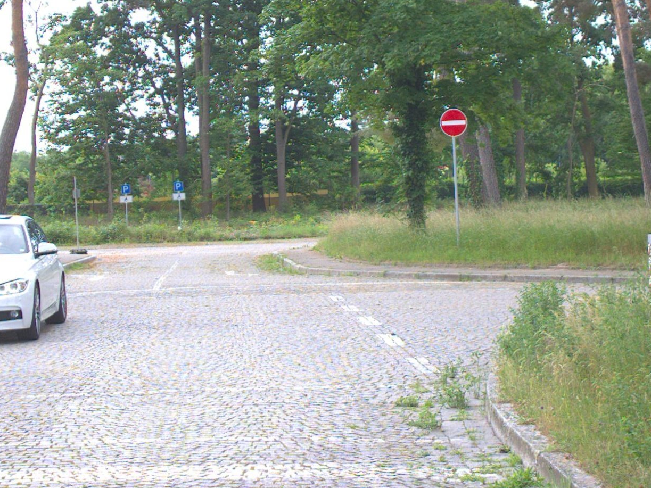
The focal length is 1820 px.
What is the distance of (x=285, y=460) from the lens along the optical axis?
11.0 m

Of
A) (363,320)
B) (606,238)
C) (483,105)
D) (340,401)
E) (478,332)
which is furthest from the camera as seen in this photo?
(483,105)

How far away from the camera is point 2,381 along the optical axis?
1628cm

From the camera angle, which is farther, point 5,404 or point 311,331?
point 311,331

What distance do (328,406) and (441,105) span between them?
3051 centimetres

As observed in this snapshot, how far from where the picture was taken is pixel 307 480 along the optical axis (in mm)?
10179

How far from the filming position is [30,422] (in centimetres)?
1292

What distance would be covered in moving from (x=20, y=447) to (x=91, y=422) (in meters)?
1.31

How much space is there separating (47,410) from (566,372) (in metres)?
4.22

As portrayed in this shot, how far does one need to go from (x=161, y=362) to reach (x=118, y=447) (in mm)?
5951

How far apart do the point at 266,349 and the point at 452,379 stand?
3.74 meters

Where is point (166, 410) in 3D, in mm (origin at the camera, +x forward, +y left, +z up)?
(13460, 1173, -1226)

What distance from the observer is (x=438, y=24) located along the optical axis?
41.9 meters

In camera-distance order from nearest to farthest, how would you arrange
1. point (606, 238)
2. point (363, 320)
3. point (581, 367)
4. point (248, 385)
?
point (581, 367)
point (248, 385)
point (363, 320)
point (606, 238)

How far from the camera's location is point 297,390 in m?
14.7

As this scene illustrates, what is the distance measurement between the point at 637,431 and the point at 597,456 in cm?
32

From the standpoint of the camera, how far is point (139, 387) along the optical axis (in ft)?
50.2

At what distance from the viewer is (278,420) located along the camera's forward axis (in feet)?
42.1

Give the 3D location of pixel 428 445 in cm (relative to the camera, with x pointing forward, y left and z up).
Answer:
(1179, -66, -129)

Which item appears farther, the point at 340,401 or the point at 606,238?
the point at 606,238

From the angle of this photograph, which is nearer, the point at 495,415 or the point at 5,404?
the point at 495,415

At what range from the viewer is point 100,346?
1989 cm

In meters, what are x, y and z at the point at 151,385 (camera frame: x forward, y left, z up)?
(15.38, 1.47, -1.19)
